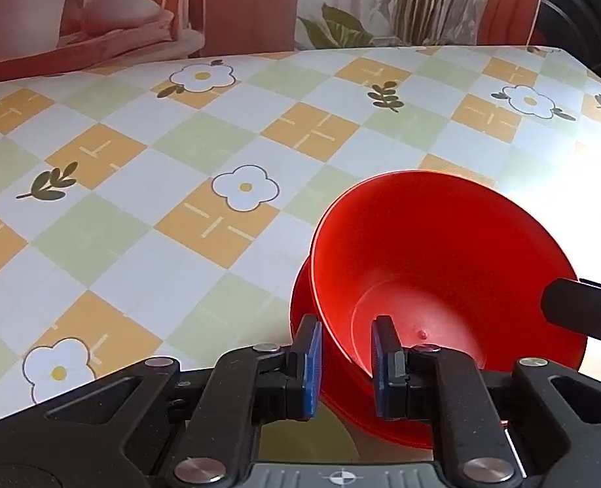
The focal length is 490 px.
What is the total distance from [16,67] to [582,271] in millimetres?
553

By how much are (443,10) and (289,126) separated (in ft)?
1.261

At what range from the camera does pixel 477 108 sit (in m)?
0.400

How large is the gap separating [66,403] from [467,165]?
32.7 cm

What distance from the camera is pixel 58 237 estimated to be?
27.3cm

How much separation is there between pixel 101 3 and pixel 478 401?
1.691ft

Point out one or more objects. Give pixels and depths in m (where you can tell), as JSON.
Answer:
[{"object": "red plate", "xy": [298, 309]}, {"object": "red bowl", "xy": [438, 265], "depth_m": 0.214}]

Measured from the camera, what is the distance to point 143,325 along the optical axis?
243 mm

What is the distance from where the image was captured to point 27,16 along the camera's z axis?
1.333 feet

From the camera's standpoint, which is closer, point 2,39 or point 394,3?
point 2,39

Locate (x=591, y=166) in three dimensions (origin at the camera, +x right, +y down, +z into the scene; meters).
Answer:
(0.248, -0.064, 0.362)

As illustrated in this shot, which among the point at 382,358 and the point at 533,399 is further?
the point at 382,358

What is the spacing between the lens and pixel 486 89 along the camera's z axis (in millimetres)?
424

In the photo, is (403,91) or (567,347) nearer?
(567,347)

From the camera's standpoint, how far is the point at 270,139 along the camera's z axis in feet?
1.139

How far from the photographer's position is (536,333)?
18.9 centimetres

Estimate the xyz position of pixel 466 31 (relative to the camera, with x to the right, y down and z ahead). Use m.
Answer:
(0.236, -0.306, 0.629)

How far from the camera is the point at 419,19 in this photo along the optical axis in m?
0.596
